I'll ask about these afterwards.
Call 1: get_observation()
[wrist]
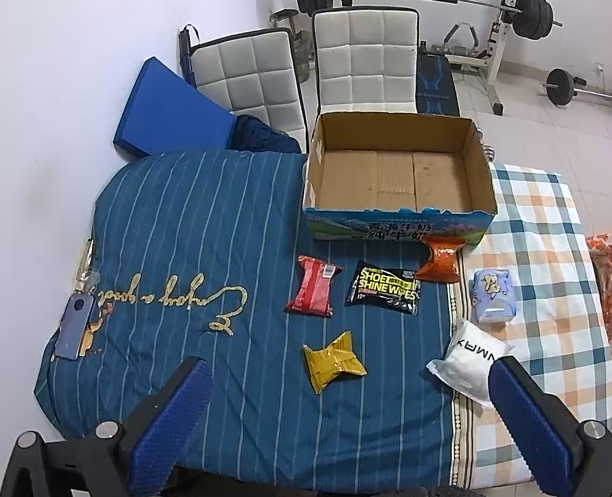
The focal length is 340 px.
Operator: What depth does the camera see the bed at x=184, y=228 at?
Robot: 66.6 cm
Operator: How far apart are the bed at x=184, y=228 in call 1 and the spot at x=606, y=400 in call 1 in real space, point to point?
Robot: 90.3 cm
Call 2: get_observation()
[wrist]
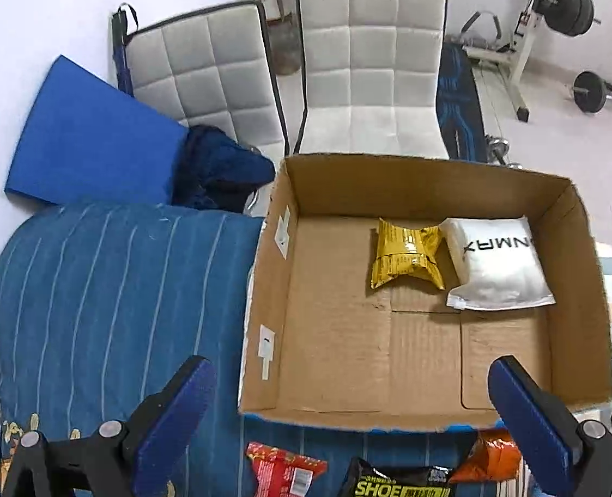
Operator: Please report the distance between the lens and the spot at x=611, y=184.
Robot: 115.8 cm
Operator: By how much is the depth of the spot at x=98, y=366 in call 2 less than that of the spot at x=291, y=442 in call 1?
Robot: 10.5 cm
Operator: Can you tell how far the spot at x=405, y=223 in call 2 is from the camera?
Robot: 39.4 cm
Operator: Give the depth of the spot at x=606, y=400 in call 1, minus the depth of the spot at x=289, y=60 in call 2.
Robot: -131.0 cm
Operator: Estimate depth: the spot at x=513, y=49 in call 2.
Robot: 141.0 cm
